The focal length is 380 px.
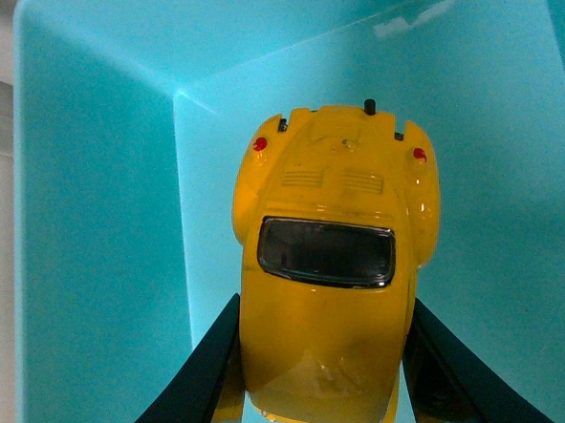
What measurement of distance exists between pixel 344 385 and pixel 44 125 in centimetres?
18.0

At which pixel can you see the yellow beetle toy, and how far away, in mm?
(328,312), 73 mm

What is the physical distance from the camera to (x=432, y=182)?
80 mm

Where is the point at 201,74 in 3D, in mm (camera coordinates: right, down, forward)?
(-53, -90, 251)

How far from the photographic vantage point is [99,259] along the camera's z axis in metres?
0.193

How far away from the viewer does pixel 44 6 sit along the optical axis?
0.571ft

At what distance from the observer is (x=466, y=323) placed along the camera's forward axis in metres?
0.178

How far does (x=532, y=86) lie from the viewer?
18.0cm

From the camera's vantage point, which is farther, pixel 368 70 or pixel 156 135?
pixel 156 135

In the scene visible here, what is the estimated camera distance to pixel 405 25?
209mm

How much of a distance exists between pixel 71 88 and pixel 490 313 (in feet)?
0.771

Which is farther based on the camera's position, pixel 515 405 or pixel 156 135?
pixel 156 135

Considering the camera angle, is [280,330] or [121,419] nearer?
[280,330]

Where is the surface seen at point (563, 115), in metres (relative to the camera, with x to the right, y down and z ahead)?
(0.128, -0.044, 0.173)

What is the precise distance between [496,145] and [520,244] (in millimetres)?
48

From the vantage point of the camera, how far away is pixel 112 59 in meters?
0.216

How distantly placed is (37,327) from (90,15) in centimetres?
14.6

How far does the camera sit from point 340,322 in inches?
2.88
